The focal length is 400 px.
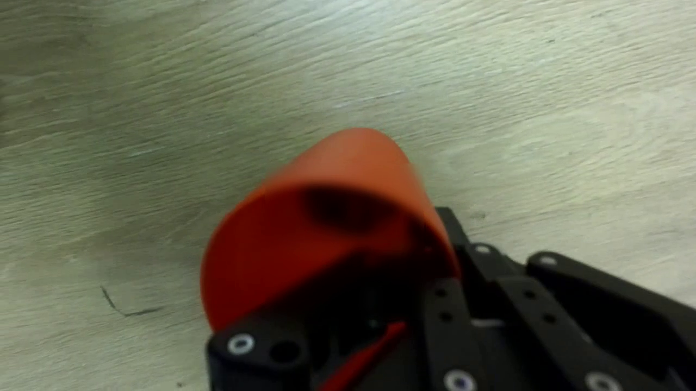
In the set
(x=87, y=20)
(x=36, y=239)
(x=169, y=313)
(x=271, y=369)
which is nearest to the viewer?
(x=271, y=369)

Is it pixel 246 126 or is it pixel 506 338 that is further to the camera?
pixel 246 126

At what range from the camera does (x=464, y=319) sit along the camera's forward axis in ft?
0.291

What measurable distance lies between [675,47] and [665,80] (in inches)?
0.77

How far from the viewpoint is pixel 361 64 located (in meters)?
0.226

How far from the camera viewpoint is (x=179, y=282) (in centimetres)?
26.6

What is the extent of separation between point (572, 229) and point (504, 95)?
0.374ft

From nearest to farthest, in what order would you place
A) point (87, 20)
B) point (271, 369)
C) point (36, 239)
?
point (271, 369)
point (87, 20)
point (36, 239)

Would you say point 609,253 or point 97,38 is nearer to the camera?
point 97,38

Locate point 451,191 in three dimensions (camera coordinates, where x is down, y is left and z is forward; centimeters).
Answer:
(-0.4, -6.6, 26.2)

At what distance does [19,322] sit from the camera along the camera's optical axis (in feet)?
0.867

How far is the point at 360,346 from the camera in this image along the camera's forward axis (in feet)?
0.385

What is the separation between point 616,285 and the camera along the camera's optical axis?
0.108m

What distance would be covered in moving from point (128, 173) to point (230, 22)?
0.106 metres

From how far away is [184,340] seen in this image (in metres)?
0.284

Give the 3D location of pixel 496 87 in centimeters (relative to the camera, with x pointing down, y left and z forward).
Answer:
(-6.6, -8.8, 24.1)

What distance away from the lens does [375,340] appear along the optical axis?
0.121 metres

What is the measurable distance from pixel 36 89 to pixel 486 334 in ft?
0.816

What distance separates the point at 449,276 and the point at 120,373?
28.5cm

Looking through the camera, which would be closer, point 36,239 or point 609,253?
point 36,239

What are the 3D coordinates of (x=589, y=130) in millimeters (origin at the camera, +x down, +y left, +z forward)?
(-43, -154, 258)

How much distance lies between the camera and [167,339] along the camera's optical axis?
28.3 centimetres

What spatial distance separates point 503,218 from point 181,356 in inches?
9.81
